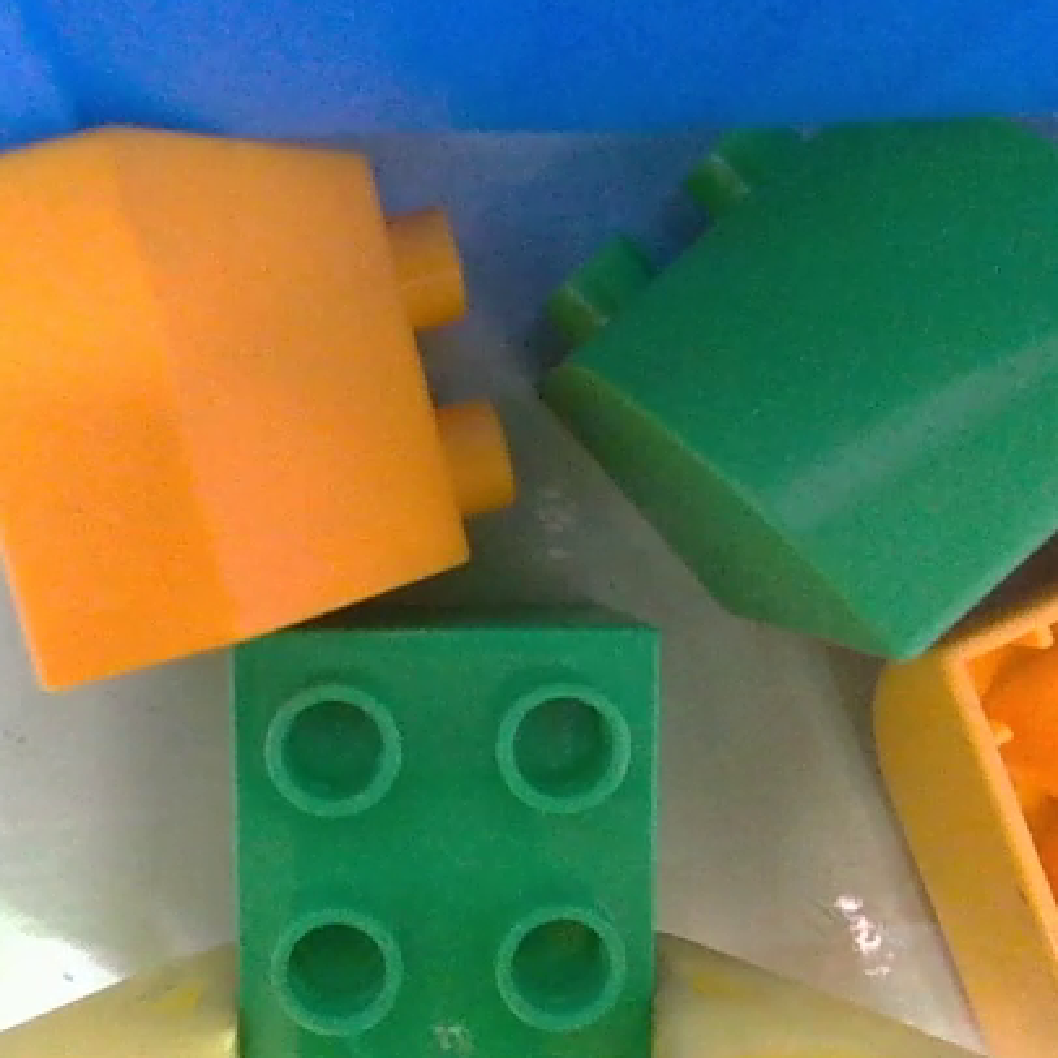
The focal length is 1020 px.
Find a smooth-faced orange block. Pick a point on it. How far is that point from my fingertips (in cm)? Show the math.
Where the fingertips would meet: at (443, 996), depth ≈ 9.3 cm
Smooth-faced orange block: at (217, 459), depth ≈ 6.1 cm
Ahead = object depth − fingertip depth = 6.1 − 9.3 = -3.2 cm
Right of the fingertips ≈ -1.4 cm
Down from the fingertips ≈ -4.5 cm
Total distance = √(ahead² + right² + down²) = √((-3.2)² + (-1.4)² + (-4.5)²) = 5.7 cm
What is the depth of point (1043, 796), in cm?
8.3
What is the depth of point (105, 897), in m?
0.094
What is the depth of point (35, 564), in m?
0.061
